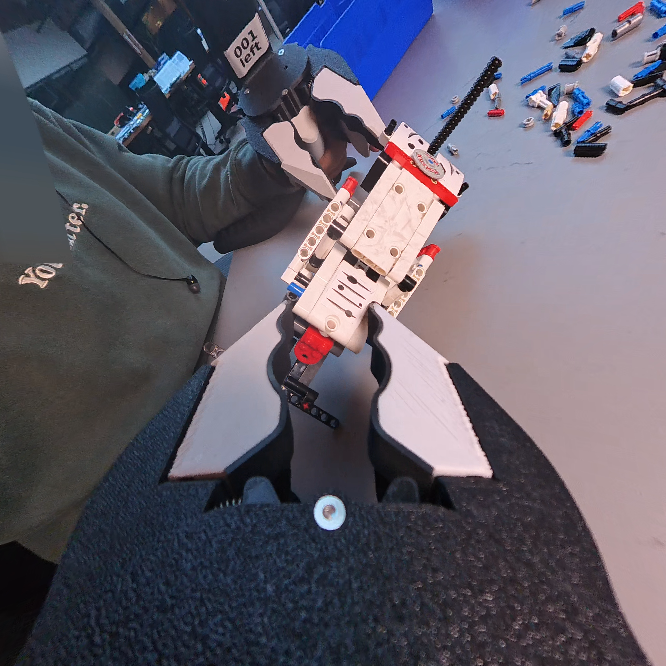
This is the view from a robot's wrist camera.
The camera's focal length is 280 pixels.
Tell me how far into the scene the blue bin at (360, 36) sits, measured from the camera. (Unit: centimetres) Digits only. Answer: 37.6
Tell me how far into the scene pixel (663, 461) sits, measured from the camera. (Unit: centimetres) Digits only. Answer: 11.2
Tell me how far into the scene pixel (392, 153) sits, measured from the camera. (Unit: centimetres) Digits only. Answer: 15.4
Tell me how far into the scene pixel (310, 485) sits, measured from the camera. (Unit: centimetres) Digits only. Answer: 18.8
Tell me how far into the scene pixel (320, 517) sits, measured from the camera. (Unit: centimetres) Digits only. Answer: 5.2
